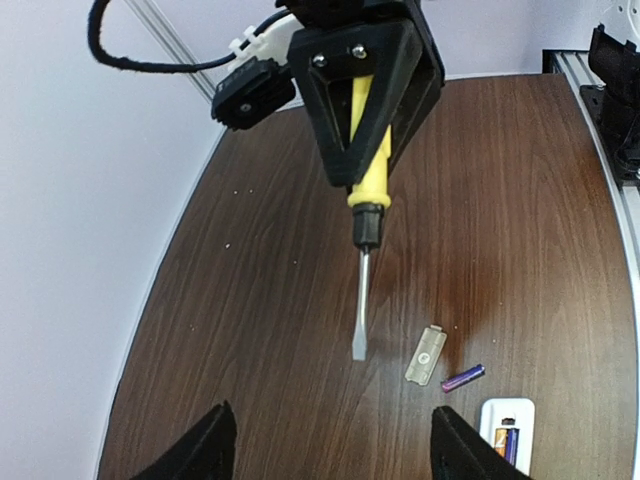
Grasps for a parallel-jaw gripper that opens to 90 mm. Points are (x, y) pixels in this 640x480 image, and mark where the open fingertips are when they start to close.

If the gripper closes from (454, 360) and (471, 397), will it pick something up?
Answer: Yes

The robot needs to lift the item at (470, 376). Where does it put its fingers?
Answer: [[456, 363], [470, 394]]

